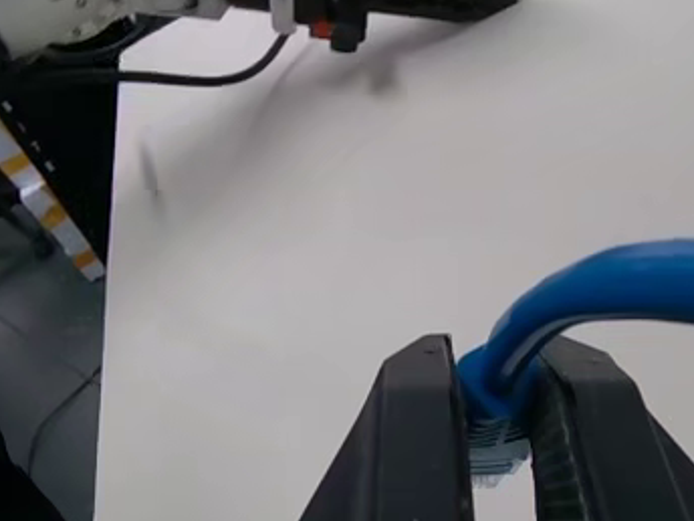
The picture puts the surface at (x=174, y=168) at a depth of 42.0 cm.
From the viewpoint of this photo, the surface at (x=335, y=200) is 32.1 cm away.
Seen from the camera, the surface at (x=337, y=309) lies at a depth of 26.5 cm.
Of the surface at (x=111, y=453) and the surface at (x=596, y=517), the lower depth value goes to the surface at (x=596, y=517).
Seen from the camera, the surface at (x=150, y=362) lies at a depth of 29.0 cm.
